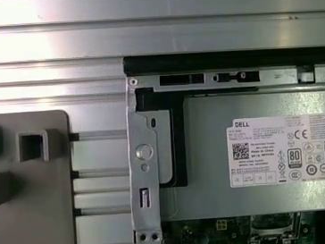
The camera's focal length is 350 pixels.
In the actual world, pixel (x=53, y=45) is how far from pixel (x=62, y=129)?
The distance is about 3.6 inches.
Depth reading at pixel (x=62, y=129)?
Roughly 14.7 inches.
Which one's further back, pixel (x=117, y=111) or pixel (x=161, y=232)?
Pixel (x=117, y=111) is farther.
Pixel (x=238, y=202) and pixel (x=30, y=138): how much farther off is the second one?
Close to 4.8 inches.
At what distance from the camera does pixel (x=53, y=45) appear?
Close to 14.8 inches.
